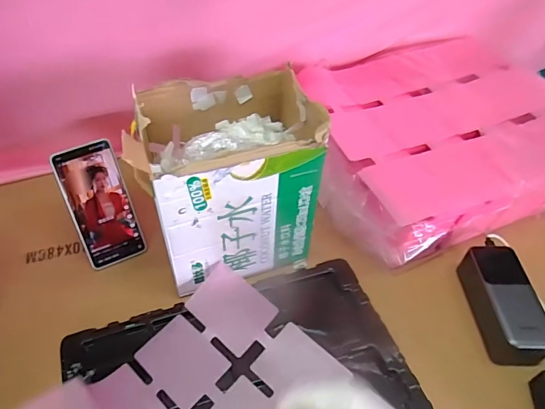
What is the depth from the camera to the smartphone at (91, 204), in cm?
56.3
